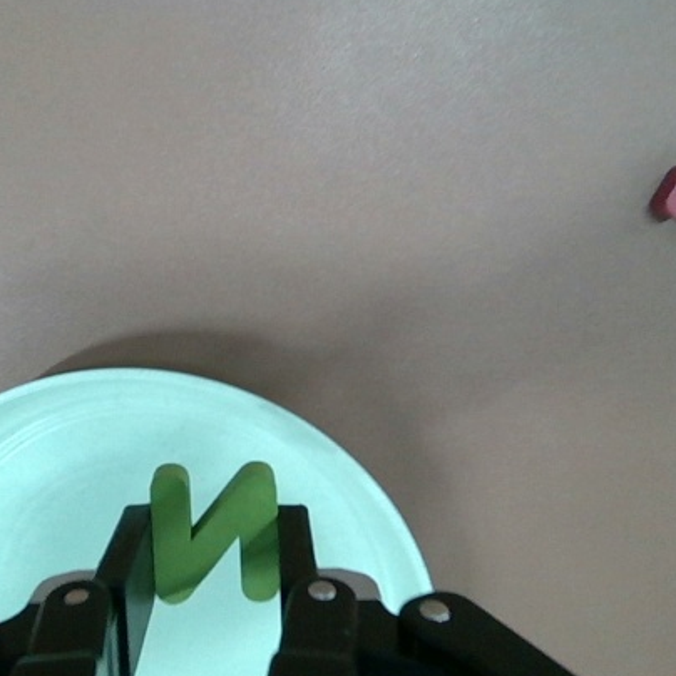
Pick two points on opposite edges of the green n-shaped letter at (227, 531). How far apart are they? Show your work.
True size ≈ 2.8 cm
Endpoints: (153, 535), (277, 530)
Size in pixels = sqrt((277 - 153)^2 + (535 - 530)^2) = 124 px
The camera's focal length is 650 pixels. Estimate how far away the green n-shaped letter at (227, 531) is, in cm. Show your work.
Depth = focal length * true size / size in pixels = 650 * 2.8 / 124 = 14.7 cm
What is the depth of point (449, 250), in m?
0.215
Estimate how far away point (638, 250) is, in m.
0.212
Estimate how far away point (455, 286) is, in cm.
21.7
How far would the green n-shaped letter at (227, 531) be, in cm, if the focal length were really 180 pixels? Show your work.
Depth = focal length * true size / size in pixels = 180 * 2.8 / 124 = 4.1 cm
